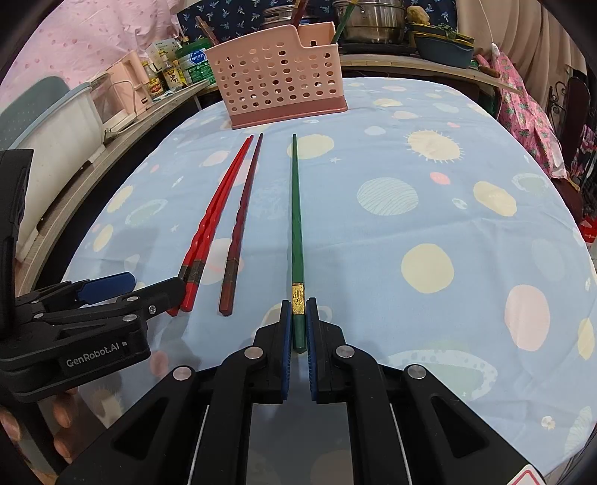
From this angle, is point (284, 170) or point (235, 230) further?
point (284, 170)

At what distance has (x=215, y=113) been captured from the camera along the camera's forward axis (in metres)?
0.421

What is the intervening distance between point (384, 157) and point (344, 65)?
519mm

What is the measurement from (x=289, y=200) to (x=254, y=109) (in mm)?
209

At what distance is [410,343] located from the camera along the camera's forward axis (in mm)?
104

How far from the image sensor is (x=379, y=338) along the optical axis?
0.110m

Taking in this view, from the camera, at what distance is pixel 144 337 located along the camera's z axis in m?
0.078

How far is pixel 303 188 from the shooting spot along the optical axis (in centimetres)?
19.2

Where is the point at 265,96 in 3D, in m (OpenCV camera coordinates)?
(-0.050, -0.222, 0.276)

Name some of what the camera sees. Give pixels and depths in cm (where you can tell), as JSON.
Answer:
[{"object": "chair", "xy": [575, 115]}, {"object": "pink perforated utensil holder", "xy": [278, 89], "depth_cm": 26.9}, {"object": "green chopstick", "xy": [296, 223], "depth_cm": 16.6}]

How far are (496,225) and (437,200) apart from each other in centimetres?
5.5

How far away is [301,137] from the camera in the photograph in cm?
25.2

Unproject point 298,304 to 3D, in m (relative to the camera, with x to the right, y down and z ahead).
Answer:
(-0.001, 0.030, 0.127)

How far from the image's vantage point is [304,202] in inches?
7.16

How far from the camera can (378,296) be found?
0.124m

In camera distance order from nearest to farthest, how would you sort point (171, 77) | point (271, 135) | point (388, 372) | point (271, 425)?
point (388, 372), point (271, 425), point (271, 135), point (171, 77)

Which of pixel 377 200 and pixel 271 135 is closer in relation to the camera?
pixel 377 200

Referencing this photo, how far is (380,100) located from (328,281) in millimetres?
328
